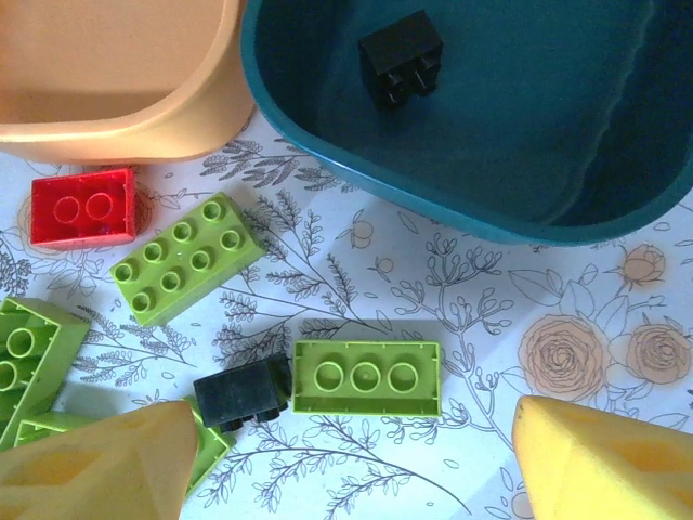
Input: Does dragging the teal tub near (x=521, y=163) rightward take it away from the middle of the image?
Output: yes
Input: If the camera pans steadily, which direction, right or left, keeps the black brick near (x=240, y=394) in view the longest?
Output: left
Input: Suppose the picture is mirrored left-to-right. Is the upside-down green brick near (x=366, y=377) then to the right or left of the black brick near (x=240, y=394)?
Output: left
